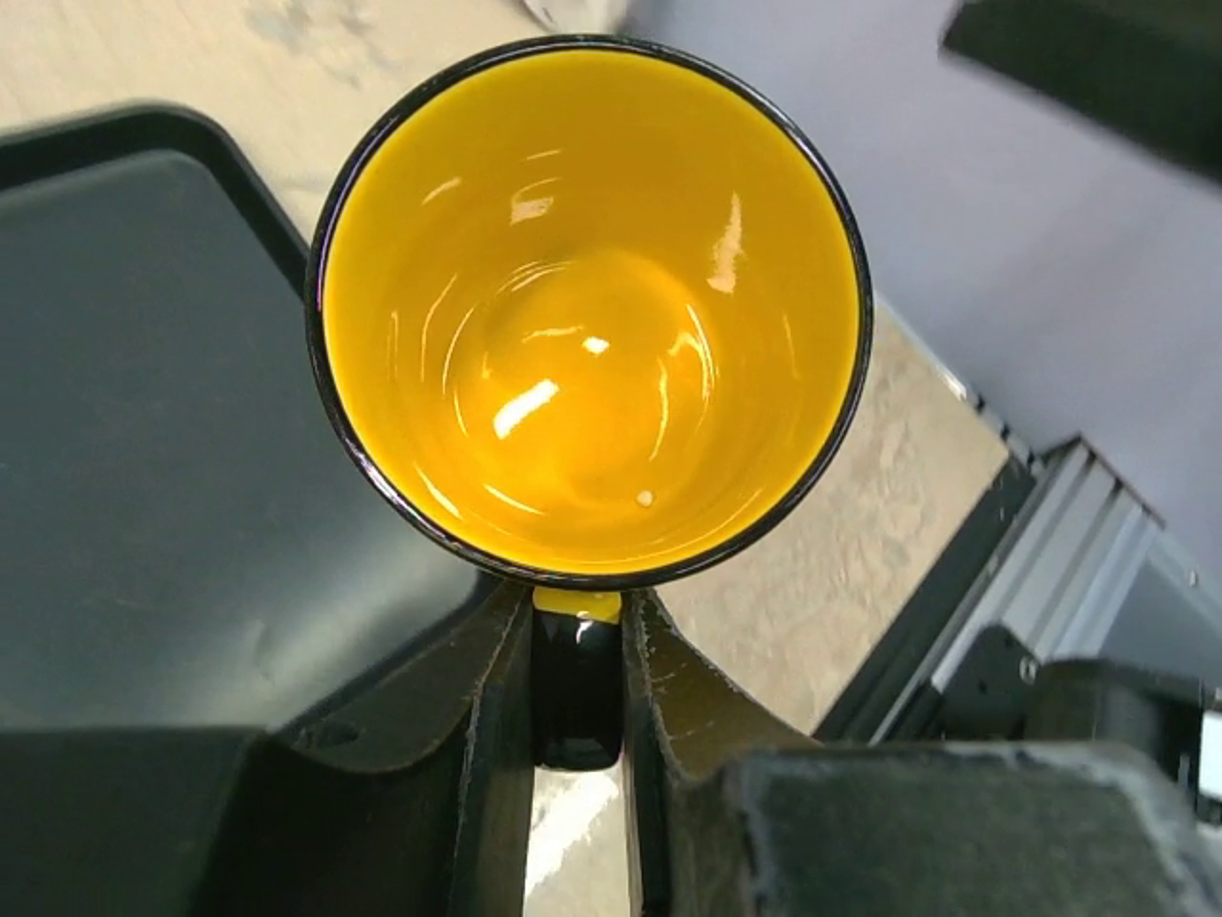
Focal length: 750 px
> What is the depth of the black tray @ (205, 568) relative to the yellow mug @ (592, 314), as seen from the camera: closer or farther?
farther
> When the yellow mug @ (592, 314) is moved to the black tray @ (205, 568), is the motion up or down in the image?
down
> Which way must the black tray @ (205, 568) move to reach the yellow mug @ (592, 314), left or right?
right
